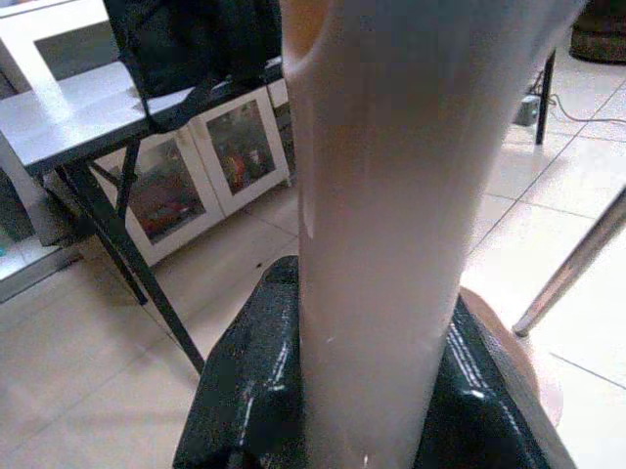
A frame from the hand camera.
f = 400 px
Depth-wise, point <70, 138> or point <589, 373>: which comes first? Closer: point <70, 138>
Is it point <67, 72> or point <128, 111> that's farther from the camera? Point <67, 72>.
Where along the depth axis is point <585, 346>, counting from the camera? It's about 78.3 cm away.
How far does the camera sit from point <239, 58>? Maybe 54.3 cm.
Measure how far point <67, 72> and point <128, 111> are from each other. I'd say 57.0 cm.
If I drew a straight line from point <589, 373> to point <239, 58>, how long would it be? It's about 82.7 cm.
